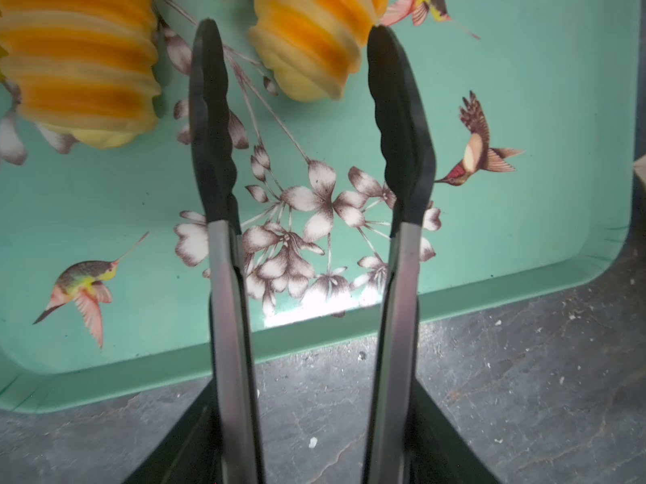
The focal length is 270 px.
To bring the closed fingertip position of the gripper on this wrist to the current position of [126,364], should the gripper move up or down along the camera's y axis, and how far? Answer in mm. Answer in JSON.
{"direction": "down", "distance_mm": 26}

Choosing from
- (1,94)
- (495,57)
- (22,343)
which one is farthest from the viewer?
(495,57)

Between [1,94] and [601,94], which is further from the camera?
[601,94]

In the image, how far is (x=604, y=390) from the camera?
26.3 centimetres

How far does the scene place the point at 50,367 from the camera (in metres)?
0.164

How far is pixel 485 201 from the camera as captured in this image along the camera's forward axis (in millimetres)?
203

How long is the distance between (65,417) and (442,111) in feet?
1.035

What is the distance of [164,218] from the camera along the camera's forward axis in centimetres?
16.2

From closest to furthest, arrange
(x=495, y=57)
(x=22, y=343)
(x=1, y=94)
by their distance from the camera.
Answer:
(x=1, y=94) < (x=22, y=343) < (x=495, y=57)

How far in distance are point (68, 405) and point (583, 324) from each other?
387 millimetres

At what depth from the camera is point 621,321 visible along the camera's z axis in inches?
10.03

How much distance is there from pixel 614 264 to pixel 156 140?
1.203 feet

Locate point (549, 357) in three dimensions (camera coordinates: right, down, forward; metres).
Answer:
(0.195, 0.093, 0.245)

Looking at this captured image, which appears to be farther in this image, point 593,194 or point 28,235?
point 593,194

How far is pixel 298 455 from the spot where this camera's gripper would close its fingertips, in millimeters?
158

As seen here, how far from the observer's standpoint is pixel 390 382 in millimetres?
73

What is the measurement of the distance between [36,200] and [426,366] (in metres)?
0.282

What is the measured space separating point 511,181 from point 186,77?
229 millimetres

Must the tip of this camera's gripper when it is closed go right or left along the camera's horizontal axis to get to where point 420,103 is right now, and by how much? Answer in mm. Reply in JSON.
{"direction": "right", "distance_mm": 35}

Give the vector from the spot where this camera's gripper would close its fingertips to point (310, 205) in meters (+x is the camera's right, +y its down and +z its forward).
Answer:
(-0.004, -0.071, 0.083)

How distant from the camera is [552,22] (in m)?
0.191

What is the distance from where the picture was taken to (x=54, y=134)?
14.4 centimetres

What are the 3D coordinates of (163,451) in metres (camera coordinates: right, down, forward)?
(-0.036, 0.044, 0.061)

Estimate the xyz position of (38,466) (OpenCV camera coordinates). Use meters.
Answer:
(-0.189, 0.139, 0.176)

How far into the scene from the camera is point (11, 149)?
14.2cm

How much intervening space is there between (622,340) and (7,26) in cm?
46.0

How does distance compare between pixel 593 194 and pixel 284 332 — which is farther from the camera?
pixel 593 194
